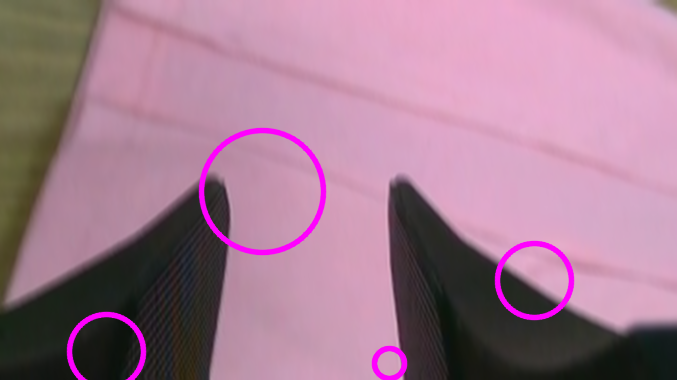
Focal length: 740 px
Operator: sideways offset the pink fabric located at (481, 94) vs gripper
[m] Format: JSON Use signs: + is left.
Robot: {"left_m": -0.066}
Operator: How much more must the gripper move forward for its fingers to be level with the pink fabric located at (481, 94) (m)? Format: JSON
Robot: {"estimate_m": 0.111}
